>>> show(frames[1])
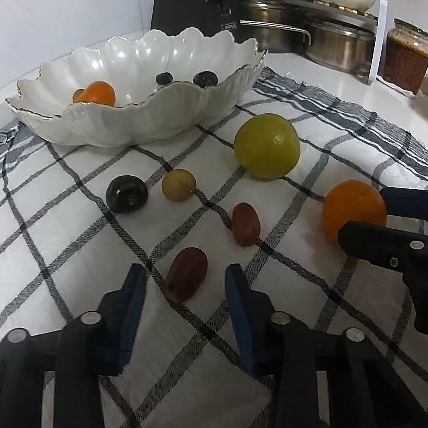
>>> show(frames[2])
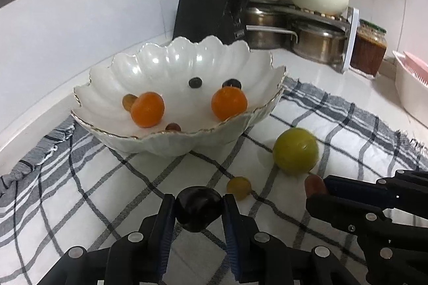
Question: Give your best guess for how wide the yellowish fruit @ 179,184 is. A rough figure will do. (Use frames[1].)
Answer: 24 mm.

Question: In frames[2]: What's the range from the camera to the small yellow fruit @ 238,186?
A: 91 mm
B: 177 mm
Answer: B

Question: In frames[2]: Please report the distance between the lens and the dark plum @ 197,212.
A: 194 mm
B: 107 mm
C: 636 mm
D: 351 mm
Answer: B

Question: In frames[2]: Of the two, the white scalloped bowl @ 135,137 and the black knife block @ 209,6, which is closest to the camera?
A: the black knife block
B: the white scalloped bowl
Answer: B

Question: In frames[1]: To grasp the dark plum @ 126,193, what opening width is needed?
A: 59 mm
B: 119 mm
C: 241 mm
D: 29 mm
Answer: D

